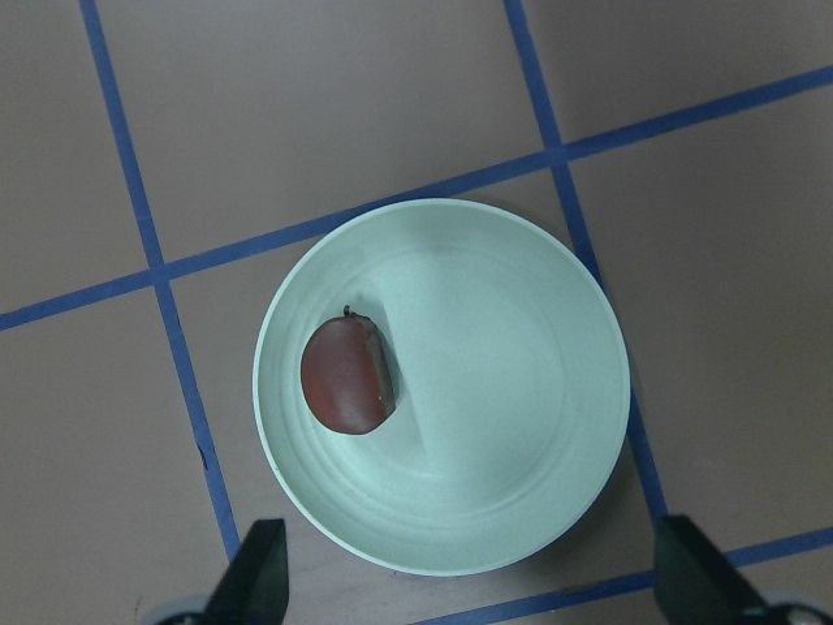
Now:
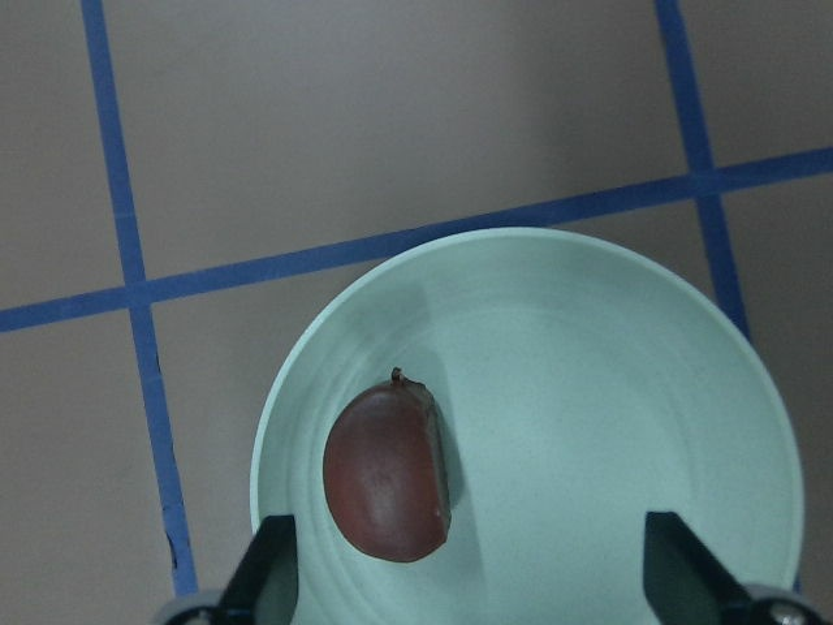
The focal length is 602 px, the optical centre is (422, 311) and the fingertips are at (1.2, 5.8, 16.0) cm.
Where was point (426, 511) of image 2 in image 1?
[372, 397]
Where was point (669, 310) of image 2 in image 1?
[532, 248]
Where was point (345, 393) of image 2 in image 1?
[314, 328]
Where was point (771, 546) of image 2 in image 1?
[613, 403]
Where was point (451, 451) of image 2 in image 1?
[392, 362]
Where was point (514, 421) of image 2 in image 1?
[436, 338]
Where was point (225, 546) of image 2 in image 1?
[240, 450]
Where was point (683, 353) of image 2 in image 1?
[546, 277]
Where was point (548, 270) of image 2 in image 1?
[449, 228]
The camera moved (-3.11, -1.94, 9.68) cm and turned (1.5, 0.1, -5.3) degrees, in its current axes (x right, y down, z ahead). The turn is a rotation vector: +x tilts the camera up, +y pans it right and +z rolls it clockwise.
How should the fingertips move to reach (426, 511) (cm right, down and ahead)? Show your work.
In image 1: (372, 397)
Lens distortion: small
Corrected for the turn = (372, 397) rotated by (-1.5, -0.1, 5.3) degrees = (362, 408)
Disparity in y = 408 - 511 = -103 px
Pixels from centre = 408 - 311 = 97 px
Depth = (focal length · move down - pixels from centre · move ahead) / disparity = (602 · (-1.94) - 97 · 9.68) / (-103) = (-1167.88 - 938.96) / (-103) = -2106.84 / (-103) = 20.5 cm
Right of the camera = (x - centre x) · depth / focal length = (426 - 422) · 20.5 / 602 = 0.1 cm
Down from the camera = (y - centre y) · depth / focal length = (511 - 311) · 20.5 / 602 = 6.8 cm
From the fingertips = (right, down, depth) - fingertips = (0.1, 6.8, 20.5) - (1.2, 5.8, 16.0) = (-1.1, 1.0, 4.5) cm
Between the fingers? no
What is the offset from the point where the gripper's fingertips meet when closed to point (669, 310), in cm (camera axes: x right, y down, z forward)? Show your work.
In image 1: (532, 248)
Lens distortion: small
Corrected for the turn = (532, 248) rotated by (-1.5, -0.1, 5.3) degrees = (535, 274)
Disparity in x = 535 - 669 = -134 px
Pixels from centre = 535 - 422 = 113 px
Depth = (focal length · move right - pixels from centre · move ahead) / disparity = (602 · (-3.11) - 113 · 9.68) / (-134) = (-1872.22 - 1093.84) / (-134) = -2966.06 / (-134) = 22.1 cm
Right of the camera = (x - centre x) · depth / focal length = (669 - 422) · 22.1 / 602 = 9.1 cm
Down from the camera = (y - centre y) · depth / focal length = (310 - 311) · 22.1 / 602 = 0.0 cm
From the fingertips = (right, down, depth) - fingertips = (9.1, 0.0, 22.1) - (1.2, 5.8, 16.0) = (7.9, -5.8, 6.1) cm
Between the fingers? no
